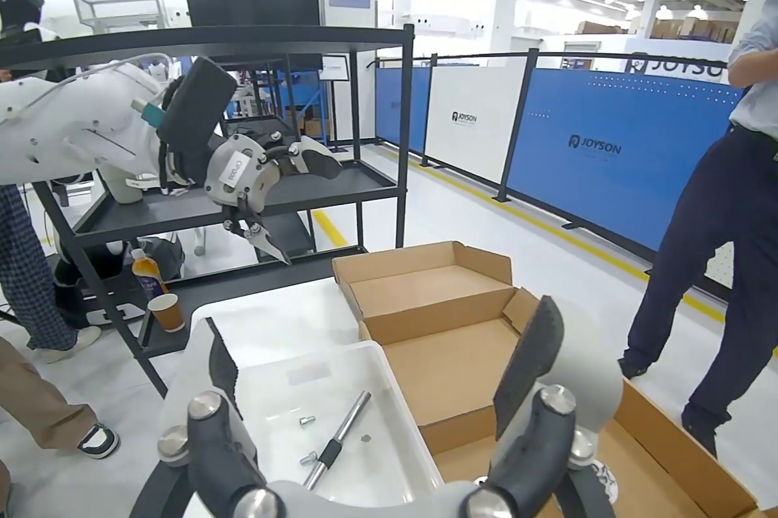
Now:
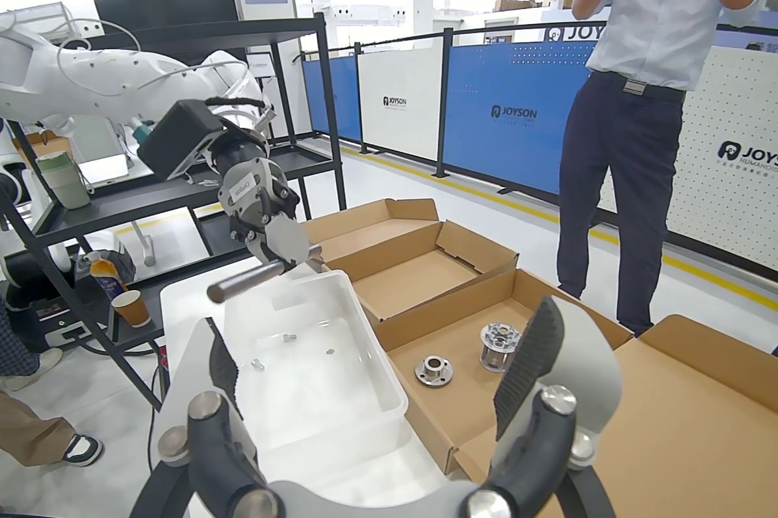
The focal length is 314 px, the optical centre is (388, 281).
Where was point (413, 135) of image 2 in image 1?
[478, 154]
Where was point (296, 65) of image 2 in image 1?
[369, 70]
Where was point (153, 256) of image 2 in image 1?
[203, 246]
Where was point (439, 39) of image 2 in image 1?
[520, 59]
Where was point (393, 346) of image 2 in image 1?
[443, 451]
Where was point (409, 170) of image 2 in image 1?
[468, 189]
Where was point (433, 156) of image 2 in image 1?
[497, 179]
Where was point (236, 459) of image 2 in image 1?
on the gripper
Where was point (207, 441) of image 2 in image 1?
on the gripper
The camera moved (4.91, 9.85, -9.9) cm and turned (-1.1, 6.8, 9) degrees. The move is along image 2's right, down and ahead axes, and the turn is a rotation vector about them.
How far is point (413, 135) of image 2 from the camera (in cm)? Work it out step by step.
Same point in image 1: (478, 154)
Lens distortion: small
Without the rotation = (478, 154) rotated by (1.1, -6.8, -9) degrees = (419, 140)
Shift in x = 419 - 413 = 6 px, too small to triangulate
Depth by eye ≈ 300.0 cm
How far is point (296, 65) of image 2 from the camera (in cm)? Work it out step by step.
Same point in image 1: (369, 70)
Lens distortion: too large to triangulate
Depth by eye ≈ 362.2 cm
